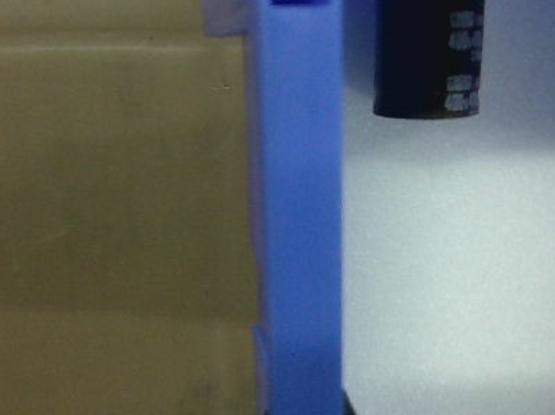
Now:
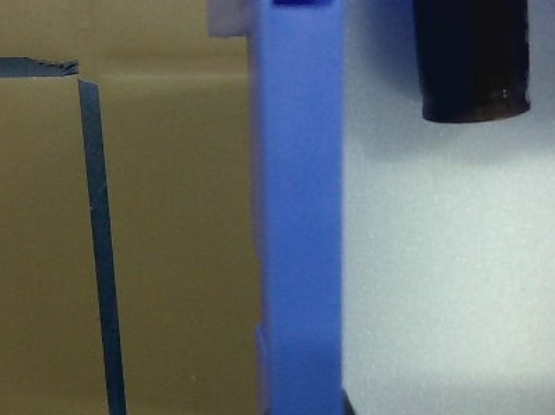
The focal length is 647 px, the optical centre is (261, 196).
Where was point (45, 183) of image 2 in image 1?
out of view
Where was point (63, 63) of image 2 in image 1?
out of view
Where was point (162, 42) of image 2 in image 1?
out of view
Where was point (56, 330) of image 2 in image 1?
out of view
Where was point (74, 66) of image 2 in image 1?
out of view
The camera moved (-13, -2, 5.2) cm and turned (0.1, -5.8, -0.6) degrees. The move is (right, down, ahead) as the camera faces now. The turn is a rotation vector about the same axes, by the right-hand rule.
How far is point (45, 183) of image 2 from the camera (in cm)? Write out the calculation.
In image 1: out of view, so can't triangulate
Depth ≈ 33.7 cm
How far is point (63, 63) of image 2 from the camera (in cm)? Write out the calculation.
In image 1: out of view, so can't triangulate
Depth ≈ 32.2 cm
